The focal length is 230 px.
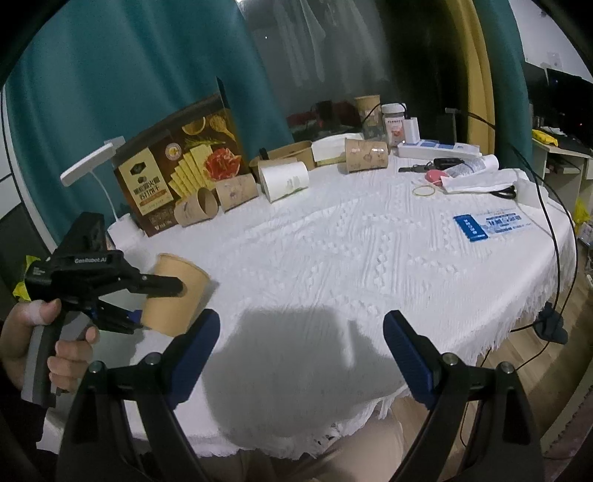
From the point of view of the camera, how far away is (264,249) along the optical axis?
317mm

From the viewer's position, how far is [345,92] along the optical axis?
2.891ft

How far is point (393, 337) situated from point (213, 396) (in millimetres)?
162

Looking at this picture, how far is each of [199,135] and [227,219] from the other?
207 millimetres

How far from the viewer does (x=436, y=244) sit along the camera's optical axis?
225mm

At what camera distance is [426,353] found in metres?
0.073

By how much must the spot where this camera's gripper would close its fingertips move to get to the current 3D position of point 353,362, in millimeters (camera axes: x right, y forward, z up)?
(41, 29, -53)

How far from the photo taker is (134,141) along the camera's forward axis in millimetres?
387

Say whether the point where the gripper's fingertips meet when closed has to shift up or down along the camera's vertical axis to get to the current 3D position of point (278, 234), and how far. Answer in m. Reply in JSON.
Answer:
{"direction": "up", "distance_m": 0.057}

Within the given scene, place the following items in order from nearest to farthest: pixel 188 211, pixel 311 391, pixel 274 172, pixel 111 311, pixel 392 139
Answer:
1. pixel 311 391
2. pixel 111 311
3. pixel 274 172
4. pixel 188 211
5. pixel 392 139

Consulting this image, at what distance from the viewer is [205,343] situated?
9.3cm

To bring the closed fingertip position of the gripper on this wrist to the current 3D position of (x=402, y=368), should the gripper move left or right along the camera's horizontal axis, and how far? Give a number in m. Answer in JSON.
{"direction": "right", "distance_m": 0.045}

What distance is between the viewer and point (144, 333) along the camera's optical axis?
0.794ft

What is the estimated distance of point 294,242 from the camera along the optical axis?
0.309 metres

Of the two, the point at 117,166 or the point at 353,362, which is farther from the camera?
the point at 117,166

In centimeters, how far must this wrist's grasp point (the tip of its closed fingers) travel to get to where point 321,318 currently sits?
8.0

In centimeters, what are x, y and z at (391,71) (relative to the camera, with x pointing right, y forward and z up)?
(47.3, 83.2, 90.5)

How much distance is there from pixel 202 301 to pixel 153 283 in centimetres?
9.6

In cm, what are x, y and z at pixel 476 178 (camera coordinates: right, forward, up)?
(28.8, 27.6, 11.4)

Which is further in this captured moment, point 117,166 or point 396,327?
point 117,166

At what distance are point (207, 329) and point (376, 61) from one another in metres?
1.365

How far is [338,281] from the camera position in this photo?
232 millimetres

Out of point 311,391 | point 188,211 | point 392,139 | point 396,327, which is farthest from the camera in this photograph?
point 392,139

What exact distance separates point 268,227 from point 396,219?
0.198 m

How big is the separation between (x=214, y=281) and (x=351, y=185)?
28.8cm

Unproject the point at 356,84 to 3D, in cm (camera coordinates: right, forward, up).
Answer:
(28.3, 88.9, 81.3)
